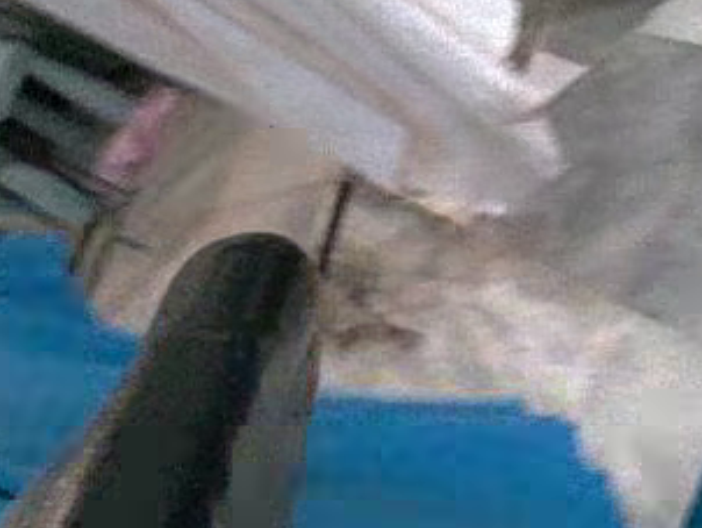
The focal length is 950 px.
Which is nearer to the camera, would you say: the point at [505, 98] or the point at [596, 226]? Return JSON. -> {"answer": "point at [505, 98]"}
How far is the point at [570, 277] from me, looking through this camera, in millimetres? Return JSON. -> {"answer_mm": 991}
How far away from the viewer does the point at [684, 12] sit, in millimetres? Return JSON. -> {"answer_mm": 1018}
closer one? the point at [356, 68] / the point at [642, 117]
Return JSON. -> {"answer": "point at [356, 68]"}
Find the real distance, not the image one, between the point at [505, 98] and the point at [642, 117]. (in millimetres) Return JSON. -> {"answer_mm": 359}
Depth of the point at [189, 38] from the viewer, in millimetres? Return JSON. -> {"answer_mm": 776}
For the log: distance between the point at [356, 68] and the point at [596, 226], in millimetres? Return JSON. -> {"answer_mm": 385}
